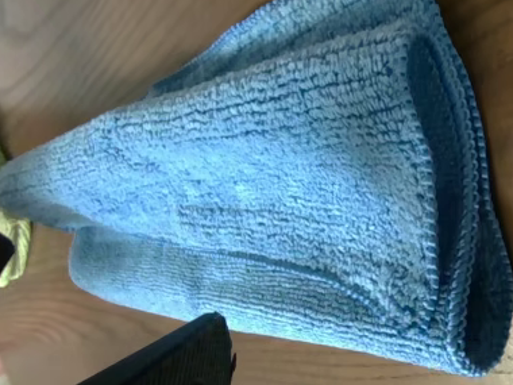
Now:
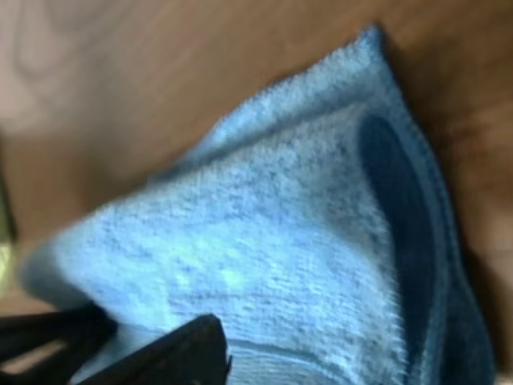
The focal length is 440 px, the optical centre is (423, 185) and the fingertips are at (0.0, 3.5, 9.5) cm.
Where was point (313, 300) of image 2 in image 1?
[336, 221]
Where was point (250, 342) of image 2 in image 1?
[264, 256]
